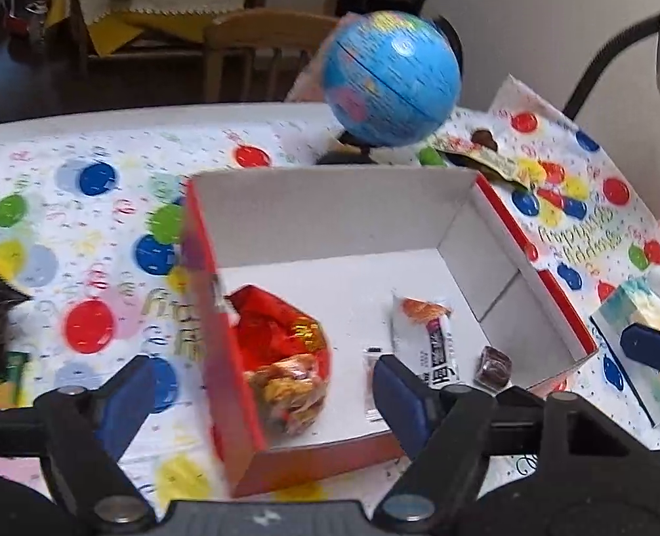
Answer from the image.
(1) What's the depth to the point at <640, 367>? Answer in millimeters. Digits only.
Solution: 466
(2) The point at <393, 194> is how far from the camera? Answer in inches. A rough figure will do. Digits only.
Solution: 17
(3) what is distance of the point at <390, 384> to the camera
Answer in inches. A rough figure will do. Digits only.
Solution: 5
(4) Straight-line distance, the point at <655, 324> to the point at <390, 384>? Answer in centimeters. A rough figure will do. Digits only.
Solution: 47
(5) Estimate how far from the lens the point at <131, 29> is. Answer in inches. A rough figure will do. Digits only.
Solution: 68
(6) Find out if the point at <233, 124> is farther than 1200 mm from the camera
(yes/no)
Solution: no
